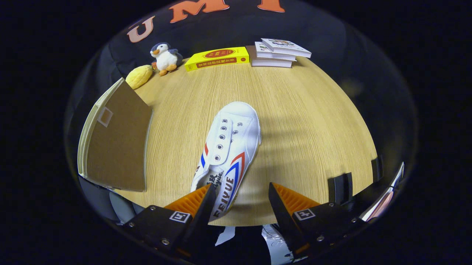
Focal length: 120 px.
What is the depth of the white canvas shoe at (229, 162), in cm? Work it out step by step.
Physical size ≈ 6.7 cm
Edges: (203, 151), (246, 170)
Size in the image = √((246 − 203)² + (170 − 151)²) = 47 px
Depth = focal length × physical size ÷ size in the image = 120 × 6.7 ÷ 47 = 17.1 cm
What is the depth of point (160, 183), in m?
0.190
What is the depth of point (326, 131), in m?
0.215
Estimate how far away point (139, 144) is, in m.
0.206
